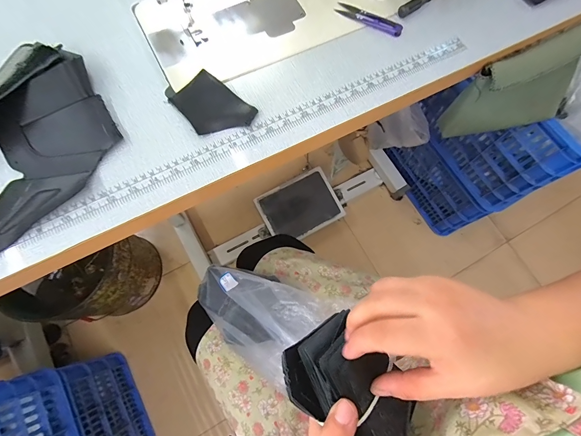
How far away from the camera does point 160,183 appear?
0.363 meters

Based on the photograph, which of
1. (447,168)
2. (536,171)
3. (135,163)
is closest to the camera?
(135,163)

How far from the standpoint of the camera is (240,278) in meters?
0.503

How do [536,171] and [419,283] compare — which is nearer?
[419,283]

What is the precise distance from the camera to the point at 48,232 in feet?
1.132

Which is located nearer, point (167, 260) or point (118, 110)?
point (118, 110)

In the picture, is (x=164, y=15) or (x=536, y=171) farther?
(x=536, y=171)

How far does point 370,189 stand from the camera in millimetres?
1149

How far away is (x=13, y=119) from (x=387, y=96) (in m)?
0.468

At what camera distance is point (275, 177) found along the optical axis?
109.9 cm

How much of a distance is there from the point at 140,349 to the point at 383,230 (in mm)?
922

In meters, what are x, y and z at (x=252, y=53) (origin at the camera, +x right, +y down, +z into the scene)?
(-0.051, -0.230, 0.423)

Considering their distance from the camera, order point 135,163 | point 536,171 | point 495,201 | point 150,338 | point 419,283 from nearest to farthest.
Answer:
point 419,283
point 135,163
point 536,171
point 495,201
point 150,338

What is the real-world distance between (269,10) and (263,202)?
662 millimetres

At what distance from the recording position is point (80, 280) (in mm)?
891

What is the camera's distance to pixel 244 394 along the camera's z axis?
47.0 cm

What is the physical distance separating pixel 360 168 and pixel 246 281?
818 mm

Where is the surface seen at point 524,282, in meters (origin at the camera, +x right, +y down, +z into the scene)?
(0.849, 0.235, 1.072)

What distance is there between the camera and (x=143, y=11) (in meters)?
0.437

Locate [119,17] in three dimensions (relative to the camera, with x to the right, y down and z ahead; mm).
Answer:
(-242, -285, 438)

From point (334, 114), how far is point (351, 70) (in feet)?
0.244

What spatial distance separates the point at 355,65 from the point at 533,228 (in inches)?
58.10

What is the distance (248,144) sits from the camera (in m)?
0.379
